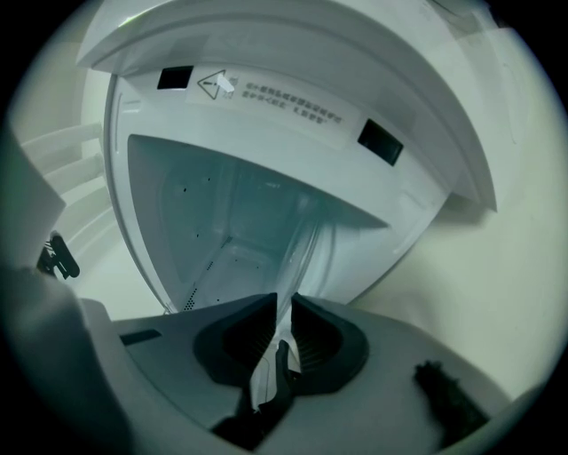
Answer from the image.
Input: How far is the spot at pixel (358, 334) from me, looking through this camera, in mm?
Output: 46 mm
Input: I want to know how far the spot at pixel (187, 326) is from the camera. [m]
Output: 0.044 m
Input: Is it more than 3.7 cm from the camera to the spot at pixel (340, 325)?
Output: yes
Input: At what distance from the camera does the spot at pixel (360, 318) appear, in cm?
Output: 5.8 cm
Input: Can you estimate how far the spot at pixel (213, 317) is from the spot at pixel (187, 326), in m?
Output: 0.014 m
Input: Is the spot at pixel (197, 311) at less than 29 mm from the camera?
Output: no
